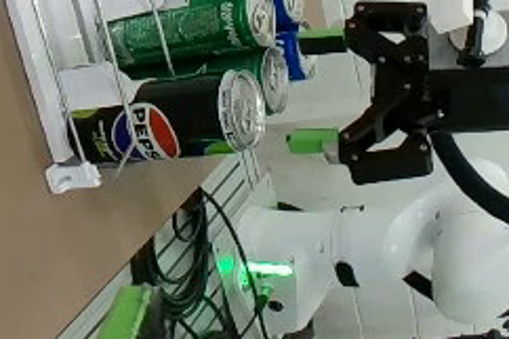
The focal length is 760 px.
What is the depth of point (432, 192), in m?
1.03
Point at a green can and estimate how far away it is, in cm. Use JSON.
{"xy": [224, 20], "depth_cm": 54.3}
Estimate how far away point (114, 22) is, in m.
0.59
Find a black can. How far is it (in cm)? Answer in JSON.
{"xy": [205, 114], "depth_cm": 48.7}
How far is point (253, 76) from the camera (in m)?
0.52
